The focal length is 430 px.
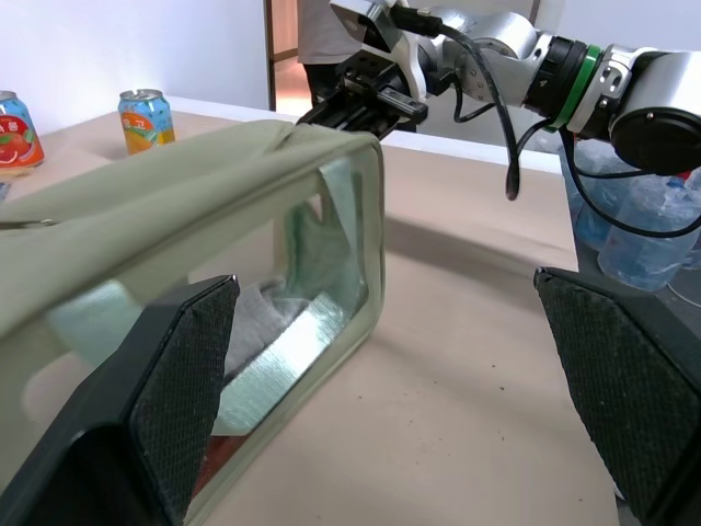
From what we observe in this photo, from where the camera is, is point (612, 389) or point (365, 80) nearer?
point (612, 389)

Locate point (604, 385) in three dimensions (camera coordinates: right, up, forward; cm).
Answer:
(4.5, -2.2, 7.7)

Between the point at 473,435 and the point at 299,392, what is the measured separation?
110 mm

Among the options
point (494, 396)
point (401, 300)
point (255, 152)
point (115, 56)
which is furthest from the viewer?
point (115, 56)

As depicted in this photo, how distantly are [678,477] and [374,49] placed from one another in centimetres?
32.2

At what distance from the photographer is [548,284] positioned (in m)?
0.10

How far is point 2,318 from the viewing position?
0.414ft

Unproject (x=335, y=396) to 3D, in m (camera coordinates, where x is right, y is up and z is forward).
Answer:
(-0.011, -0.086, 0.279)

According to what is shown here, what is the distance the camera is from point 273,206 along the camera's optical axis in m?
0.21

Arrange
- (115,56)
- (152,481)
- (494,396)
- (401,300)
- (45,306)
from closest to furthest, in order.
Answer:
1. (152,481)
2. (45,306)
3. (494,396)
4. (401,300)
5. (115,56)

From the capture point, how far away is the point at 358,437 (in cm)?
25.5

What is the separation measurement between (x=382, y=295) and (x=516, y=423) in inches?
4.93

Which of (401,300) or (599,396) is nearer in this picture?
(599,396)

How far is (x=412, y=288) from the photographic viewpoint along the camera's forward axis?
379 mm

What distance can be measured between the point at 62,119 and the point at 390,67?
64.1 cm

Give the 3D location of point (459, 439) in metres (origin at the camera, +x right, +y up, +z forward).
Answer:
(0.064, -0.106, 0.258)

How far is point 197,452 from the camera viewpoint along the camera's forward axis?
0.247 ft

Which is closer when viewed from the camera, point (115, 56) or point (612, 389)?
point (612, 389)

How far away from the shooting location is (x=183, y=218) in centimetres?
16.9

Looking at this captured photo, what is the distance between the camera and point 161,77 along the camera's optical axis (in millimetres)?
878

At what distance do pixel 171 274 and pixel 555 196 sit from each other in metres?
0.52

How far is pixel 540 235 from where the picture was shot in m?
0.47

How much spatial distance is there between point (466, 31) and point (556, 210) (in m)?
0.28
